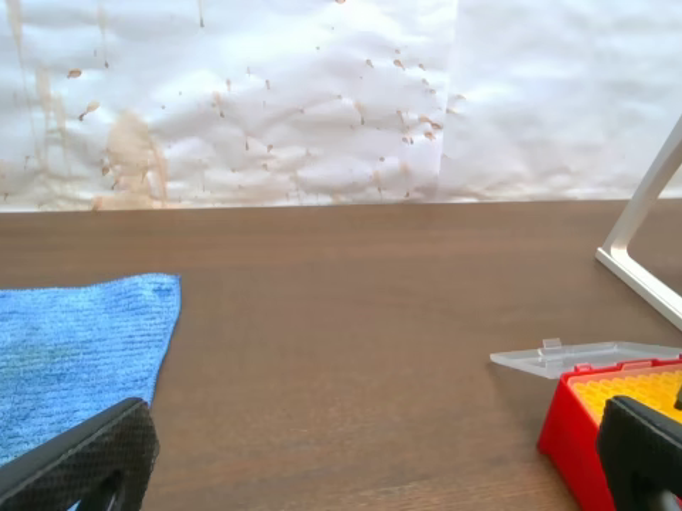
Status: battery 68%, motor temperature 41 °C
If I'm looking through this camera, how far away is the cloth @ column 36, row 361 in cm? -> 34.4
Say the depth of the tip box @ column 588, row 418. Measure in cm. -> 24.9
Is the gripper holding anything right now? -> No, nothing can be seen held between its two dark fingers.
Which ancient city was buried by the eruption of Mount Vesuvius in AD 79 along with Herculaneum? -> Pompeii was buried by that eruption.
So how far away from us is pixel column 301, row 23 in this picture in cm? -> 53.1
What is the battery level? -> The battery level is 68%.
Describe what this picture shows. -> A brown wood-look tabletop holds a blue cloth on the left, a red box with a yellow top and a clear lid on the right, and part of a white frame, in front of a stained, crumpled white backdrop.
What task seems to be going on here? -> Possibly tabletop tidying or handling, but unclear.
